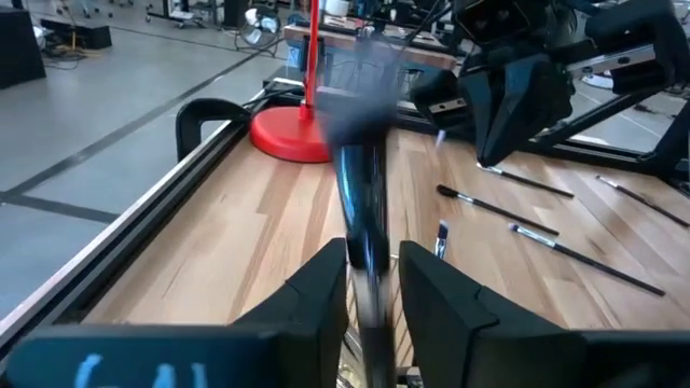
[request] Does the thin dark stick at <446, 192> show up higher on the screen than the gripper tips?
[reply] Yes.
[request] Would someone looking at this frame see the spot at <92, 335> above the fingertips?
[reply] No.
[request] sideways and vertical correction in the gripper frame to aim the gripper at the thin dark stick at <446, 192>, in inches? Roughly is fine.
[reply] 5 in right and 4 in down.
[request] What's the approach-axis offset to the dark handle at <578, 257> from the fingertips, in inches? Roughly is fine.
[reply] 9 in.
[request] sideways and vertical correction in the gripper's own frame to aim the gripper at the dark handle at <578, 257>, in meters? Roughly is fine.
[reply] 0.24 m right and 0.14 m down.
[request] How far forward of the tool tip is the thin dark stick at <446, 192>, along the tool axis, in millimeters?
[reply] 335 mm.
